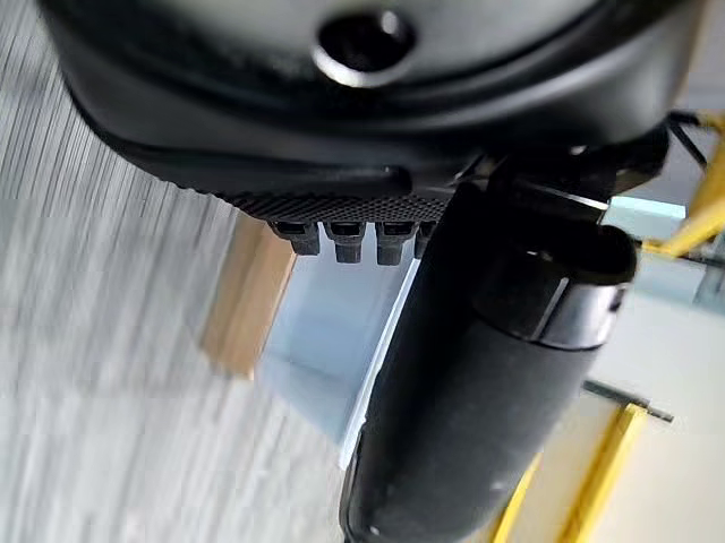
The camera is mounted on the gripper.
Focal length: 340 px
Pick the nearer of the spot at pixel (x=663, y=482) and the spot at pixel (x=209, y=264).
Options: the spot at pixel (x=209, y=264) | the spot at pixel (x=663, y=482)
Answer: the spot at pixel (x=209, y=264)
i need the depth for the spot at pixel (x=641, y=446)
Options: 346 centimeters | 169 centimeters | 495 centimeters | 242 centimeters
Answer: 169 centimeters
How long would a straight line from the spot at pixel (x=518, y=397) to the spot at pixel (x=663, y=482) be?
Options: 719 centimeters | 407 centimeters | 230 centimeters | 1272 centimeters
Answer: 230 centimeters
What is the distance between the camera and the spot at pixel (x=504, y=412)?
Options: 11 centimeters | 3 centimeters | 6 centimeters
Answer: 6 centimeters
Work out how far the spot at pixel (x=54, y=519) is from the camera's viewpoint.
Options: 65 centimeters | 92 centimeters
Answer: 65 centimeters
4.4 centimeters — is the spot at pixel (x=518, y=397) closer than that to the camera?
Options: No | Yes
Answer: No
